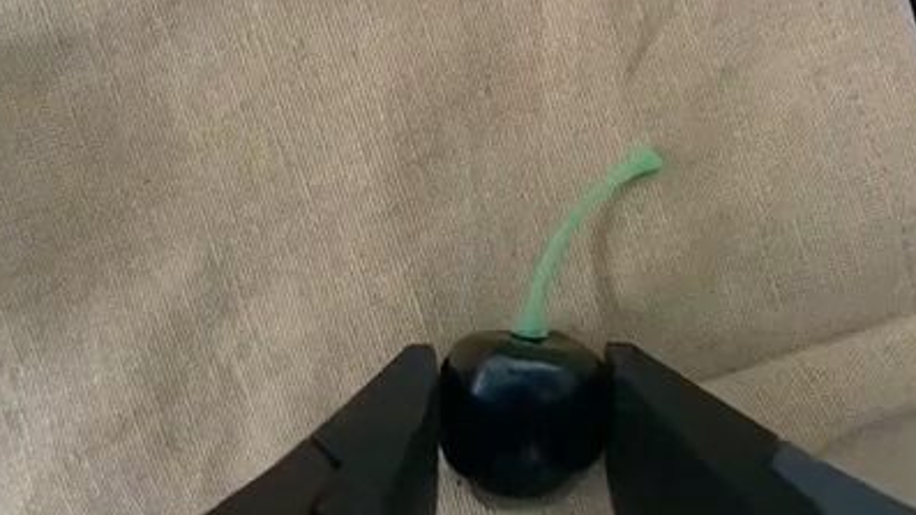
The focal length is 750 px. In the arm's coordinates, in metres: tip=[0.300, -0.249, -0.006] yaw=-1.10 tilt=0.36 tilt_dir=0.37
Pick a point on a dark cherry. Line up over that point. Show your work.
Dark cherry: at (524, 416)
Where the gripper would land: (532, 384)
Offset right in the image: about -0.002 m
Offset up in the image: about -0.002 m
Image right, in the arm's axes = (cos(yaw), sin(yaw)) = (cos(-1.10), sin(-1.10)) = (0.454, -0.891)
Image up, in the arm's axes = (-sin(yaw), cos(yaw)) = (0.891, 0.454)
Move = offset right * image right + offset up * image up = -0.002 * (0.454, -0.891) + (-0.002) * (0.891, 0.454) = (-0.003, 0.001) m
Target = tip + move = (0.300, -0.249) + (-0.003, 0.001) = (0.297, -0.248) m
Length of the move = sqrt((-0.003)^2 + 0.001^2) = 0.003 m
Already lined up (within 0.02 m)? 0.003 < 0.02, so yes
